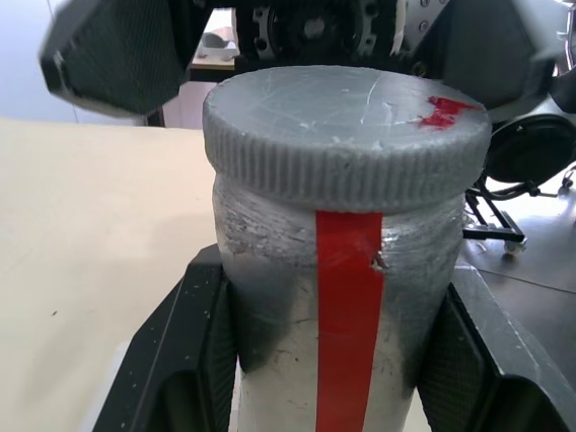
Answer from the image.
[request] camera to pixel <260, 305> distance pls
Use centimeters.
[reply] 6.7
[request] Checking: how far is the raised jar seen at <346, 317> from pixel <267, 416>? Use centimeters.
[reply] 3.3
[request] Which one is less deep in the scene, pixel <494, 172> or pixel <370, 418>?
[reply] pixel <370, 418>
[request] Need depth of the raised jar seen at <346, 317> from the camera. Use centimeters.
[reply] 6.1
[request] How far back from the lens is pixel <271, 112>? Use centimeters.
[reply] 6.2
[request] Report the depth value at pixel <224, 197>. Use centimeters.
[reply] 6.5
